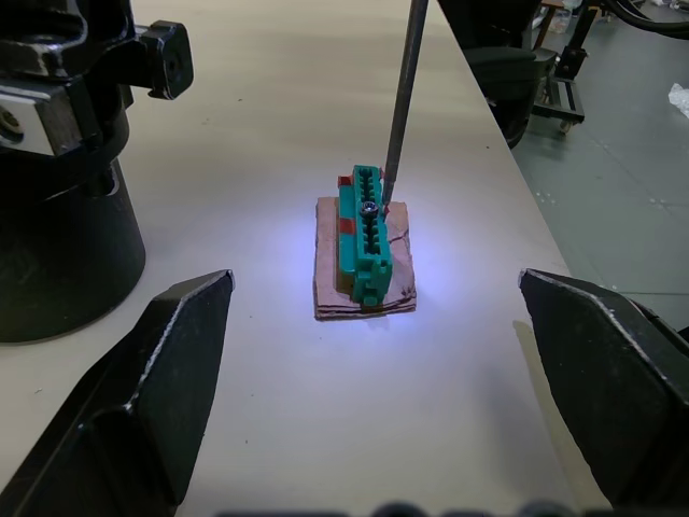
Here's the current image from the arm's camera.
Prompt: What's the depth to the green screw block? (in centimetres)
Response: around 10.2 centimeters

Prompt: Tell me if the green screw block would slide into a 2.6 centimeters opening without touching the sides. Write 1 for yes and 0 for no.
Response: 1

